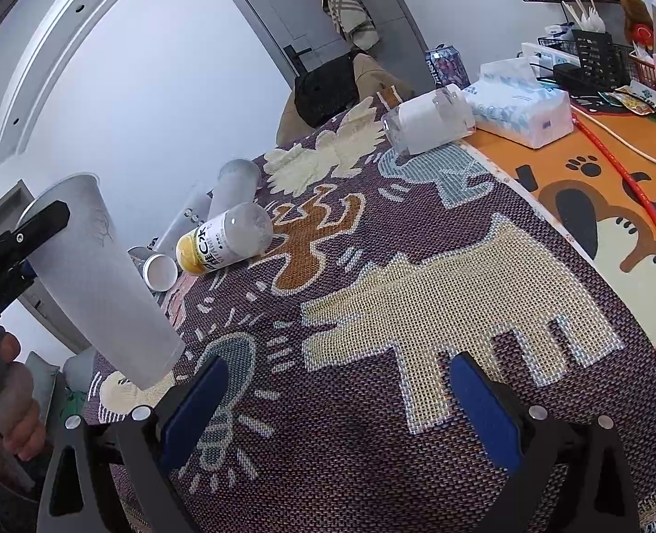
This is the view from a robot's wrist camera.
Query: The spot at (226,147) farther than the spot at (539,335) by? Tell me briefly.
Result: My estimate is 1.576 meters.
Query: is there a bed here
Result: no
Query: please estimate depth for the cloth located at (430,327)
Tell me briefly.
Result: The depth is 0.155 meters.
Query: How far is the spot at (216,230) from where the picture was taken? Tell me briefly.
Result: Somewhere near 0.298 meters.
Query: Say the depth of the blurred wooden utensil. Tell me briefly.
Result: I can't see the blurred wooden utensil here.
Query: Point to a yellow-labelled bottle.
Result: (226,245)
